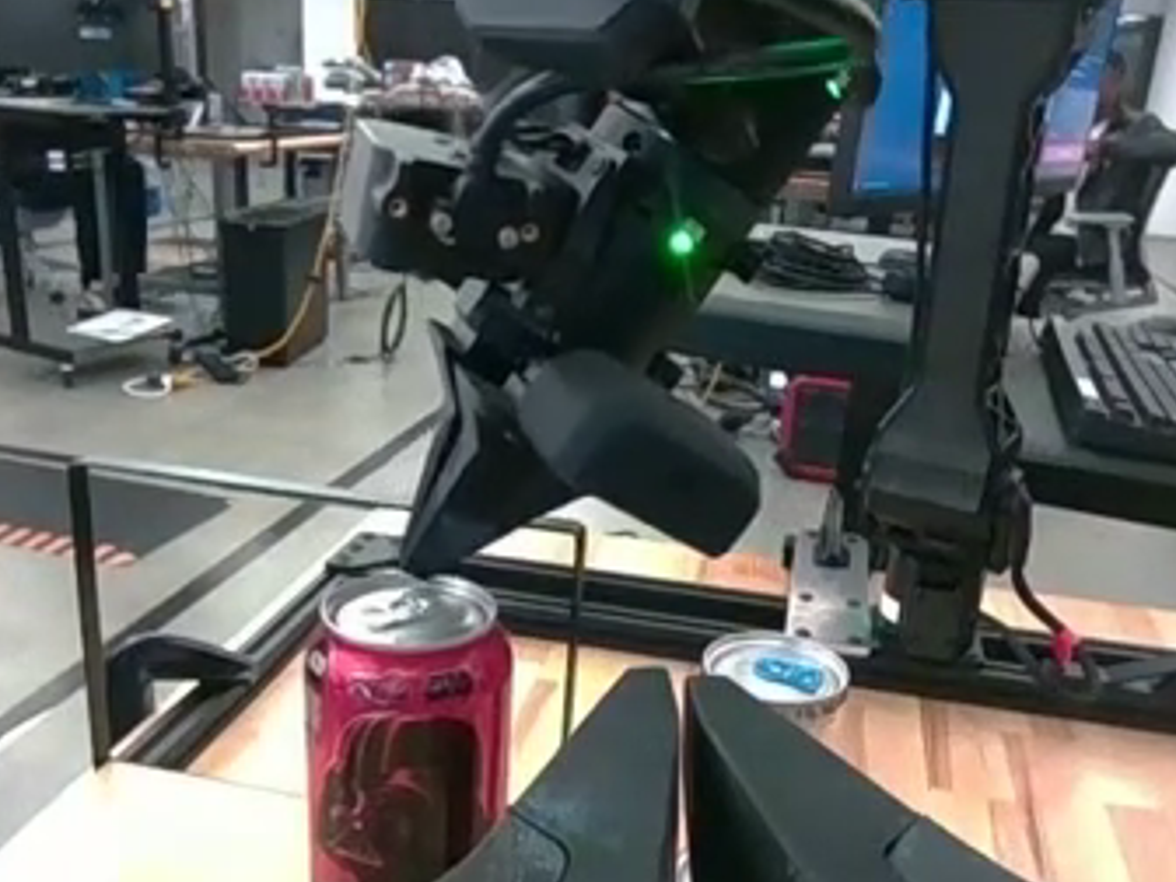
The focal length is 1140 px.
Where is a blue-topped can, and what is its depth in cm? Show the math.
Location: (789, 670)
Endpoints: (725, 637), (842, 700)
Size in the image = sqrt((842 - 725)^2 + (700 - 637)^2) = 133 px
Actual size: about 5.0 cm
Depth = focal length * actual size / size in the image = 1140 * 5.0 / 133 = 42.9 cm
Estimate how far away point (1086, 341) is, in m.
1.17
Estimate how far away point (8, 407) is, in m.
3.72
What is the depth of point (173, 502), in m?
3.05
